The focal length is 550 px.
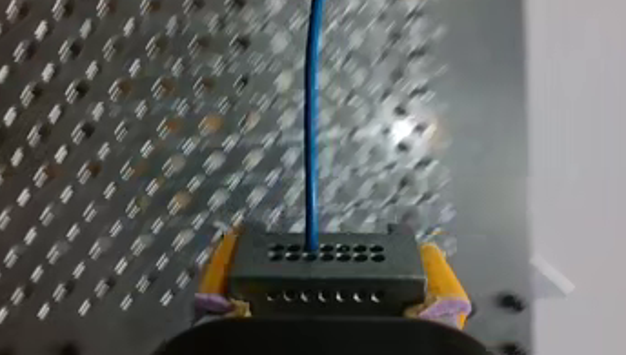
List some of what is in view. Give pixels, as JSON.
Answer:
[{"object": "blue cable", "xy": [312, 111]}, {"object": "black connector", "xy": [324, 266]}]

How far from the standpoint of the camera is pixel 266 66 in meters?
0.276

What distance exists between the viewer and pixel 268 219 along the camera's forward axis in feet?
0.943

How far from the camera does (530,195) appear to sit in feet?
1.057

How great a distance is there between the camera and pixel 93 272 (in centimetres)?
27.8

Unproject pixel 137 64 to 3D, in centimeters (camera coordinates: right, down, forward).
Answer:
(-8.5, -5.5, 26.7)

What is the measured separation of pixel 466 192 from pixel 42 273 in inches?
8.81

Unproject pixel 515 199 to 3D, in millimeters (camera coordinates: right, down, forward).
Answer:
(114, 12, 306)

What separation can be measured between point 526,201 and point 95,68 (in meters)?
0.238

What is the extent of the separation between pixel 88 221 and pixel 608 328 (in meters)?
0.318

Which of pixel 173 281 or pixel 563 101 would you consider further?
pixel 563 101

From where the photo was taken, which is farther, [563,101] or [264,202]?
[563,101]

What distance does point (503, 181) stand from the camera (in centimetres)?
30.3

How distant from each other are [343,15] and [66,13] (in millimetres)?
132

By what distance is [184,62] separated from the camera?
10.64 inches

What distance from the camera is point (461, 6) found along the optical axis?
28.7 cm

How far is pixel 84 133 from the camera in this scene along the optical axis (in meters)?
0.270

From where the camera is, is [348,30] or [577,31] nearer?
[348,30]
